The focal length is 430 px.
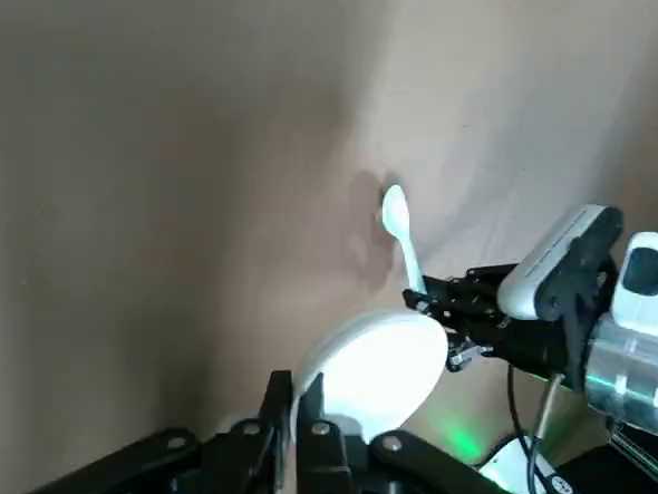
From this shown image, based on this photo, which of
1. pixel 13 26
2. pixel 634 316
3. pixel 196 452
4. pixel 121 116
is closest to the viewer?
pixel 196 452

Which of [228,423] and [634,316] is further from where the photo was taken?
[228,423]

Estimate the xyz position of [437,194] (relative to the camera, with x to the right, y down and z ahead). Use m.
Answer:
(0.114, -0.055, 0.458)

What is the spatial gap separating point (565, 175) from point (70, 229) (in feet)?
1.832

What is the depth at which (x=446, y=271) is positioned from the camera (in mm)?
526

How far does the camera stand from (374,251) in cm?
45.0

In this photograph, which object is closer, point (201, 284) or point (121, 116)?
point (121, 116)

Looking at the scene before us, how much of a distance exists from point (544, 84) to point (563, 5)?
0.073 meters

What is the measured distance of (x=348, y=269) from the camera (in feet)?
1.453

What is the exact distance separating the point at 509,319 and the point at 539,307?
61mm

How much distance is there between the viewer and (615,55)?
1.643 ft

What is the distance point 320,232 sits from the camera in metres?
0.403

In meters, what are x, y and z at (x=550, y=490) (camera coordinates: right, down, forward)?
(0.416, 0.457, 0.804)

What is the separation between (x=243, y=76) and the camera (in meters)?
0.307

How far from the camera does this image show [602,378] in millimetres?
261

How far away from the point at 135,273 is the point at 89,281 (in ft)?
0.105

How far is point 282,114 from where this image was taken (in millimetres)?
334

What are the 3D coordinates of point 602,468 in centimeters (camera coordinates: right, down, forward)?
(79.6, 64.6, 124.9)

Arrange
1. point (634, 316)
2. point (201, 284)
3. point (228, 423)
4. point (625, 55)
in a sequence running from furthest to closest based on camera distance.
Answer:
point (625, 55)
point (228, 423)
point (201, 284)
point (634, 316)

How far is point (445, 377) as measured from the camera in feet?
2.105

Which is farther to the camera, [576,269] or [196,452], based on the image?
[576,269]

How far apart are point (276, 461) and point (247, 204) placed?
0.850 feet

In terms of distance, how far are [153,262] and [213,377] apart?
14.4cm
